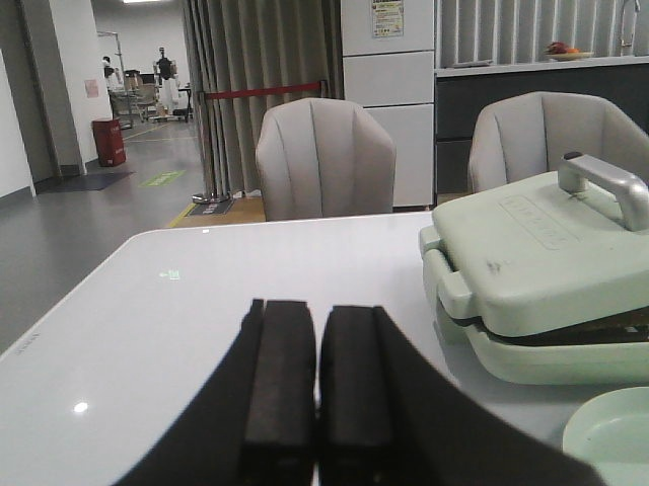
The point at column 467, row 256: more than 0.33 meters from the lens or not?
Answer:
yes
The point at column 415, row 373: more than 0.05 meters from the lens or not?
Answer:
yes
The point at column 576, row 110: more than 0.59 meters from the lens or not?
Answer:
yes
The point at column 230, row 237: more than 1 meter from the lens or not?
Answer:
no
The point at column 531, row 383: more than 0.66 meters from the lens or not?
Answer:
no
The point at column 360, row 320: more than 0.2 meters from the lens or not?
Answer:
no
